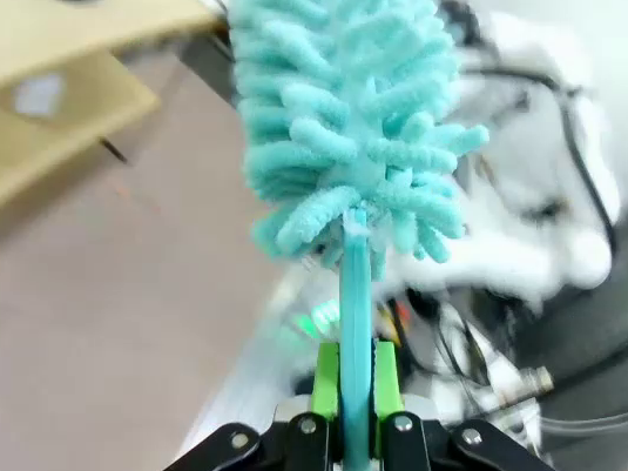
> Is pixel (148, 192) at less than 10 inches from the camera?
No.
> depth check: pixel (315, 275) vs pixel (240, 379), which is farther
Pixel (315, 275).
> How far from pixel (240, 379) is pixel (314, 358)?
8.4 inches.
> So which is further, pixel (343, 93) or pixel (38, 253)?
Pixel (38, 253).
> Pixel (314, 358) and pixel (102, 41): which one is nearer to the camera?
Pixel (102, 41).
